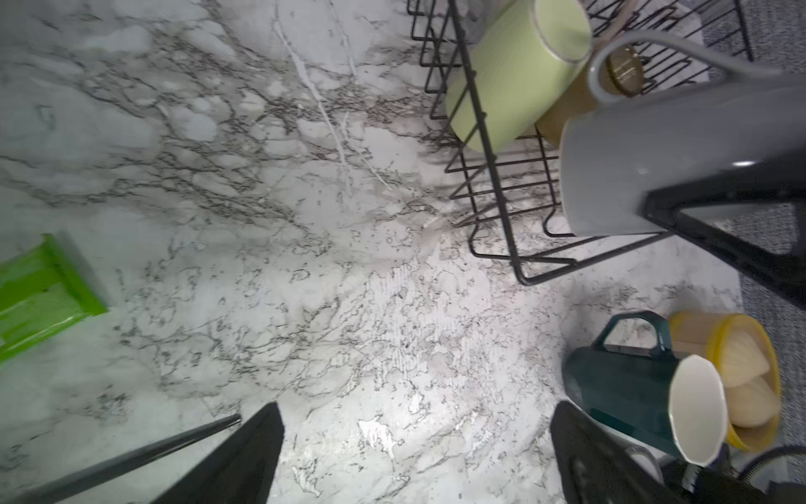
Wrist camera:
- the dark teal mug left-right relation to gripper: right
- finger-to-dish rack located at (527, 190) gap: 31.0 centimetres
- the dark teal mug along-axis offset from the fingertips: 10.1 centimetres
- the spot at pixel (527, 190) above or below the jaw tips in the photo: above
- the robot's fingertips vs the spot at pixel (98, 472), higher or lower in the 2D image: higher
